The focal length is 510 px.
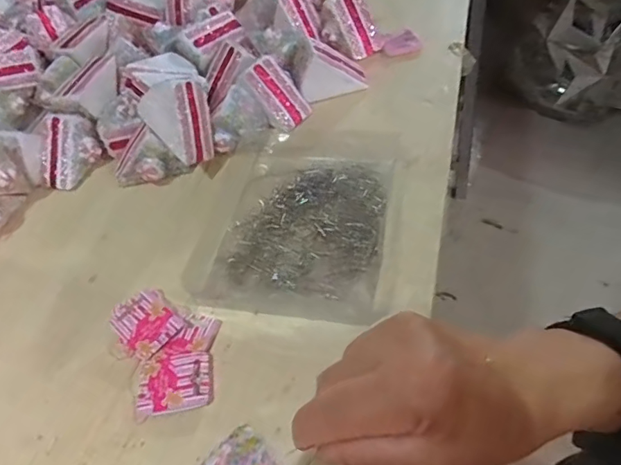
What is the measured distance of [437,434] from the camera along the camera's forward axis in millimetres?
200

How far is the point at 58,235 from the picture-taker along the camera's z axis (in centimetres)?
56.4

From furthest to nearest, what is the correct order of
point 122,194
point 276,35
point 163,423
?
point 276,35 > point 122,194 > point 163,423

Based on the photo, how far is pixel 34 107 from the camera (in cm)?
74.1

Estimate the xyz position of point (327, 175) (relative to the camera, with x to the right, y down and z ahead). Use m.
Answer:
(0.019, -0.064, 0.564)

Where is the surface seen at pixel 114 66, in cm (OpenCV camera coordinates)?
(-26.0, -21.9, 66.2)

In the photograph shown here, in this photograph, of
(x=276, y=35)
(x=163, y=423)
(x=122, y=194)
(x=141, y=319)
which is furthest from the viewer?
(x=276, y=35)

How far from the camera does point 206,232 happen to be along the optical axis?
1.747 ft

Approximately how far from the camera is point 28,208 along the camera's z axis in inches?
23.75

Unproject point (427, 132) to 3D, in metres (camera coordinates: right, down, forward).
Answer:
(0.140, -0.120, 0.611)

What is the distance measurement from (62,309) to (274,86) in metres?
0.36

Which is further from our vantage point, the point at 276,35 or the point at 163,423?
the point at 276,35

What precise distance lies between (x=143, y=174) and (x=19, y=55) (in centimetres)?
35.7

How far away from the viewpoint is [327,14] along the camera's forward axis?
742 millimetres

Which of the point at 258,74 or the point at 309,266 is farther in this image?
the point at 258,74

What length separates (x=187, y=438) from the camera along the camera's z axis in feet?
1.29

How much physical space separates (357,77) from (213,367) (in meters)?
0.43

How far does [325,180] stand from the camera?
55.8 cm

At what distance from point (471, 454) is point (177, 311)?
1.091ft

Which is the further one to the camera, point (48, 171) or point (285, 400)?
point (48, 171)

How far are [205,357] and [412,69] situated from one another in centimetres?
48.2

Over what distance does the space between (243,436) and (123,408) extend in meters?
0.21

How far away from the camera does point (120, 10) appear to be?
0.82 metres
